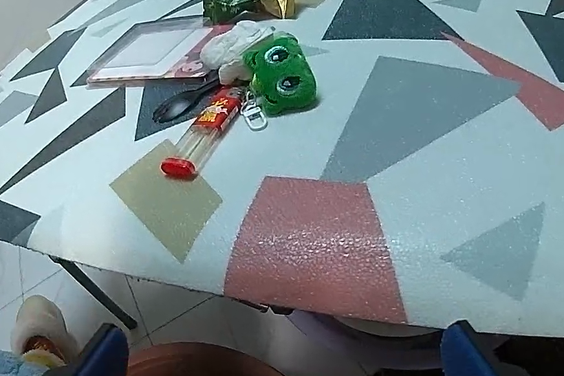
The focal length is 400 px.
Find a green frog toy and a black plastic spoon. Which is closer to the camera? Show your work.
Green frog toy: at (282, 75), depth ≈ 24.0 cm
Black plastic spoon: at (182, 104), depth ≈ 28.5 cm
Compare the depths: 24.0 < 28.5
Closer to the camera: green frog toy
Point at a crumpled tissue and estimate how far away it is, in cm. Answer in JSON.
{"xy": [234, 43], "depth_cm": 25.9}
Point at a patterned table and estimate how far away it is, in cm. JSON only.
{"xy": [415, 140], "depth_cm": 21.4}
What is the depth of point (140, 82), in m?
0.33
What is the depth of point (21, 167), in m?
0.29
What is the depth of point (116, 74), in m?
0.34
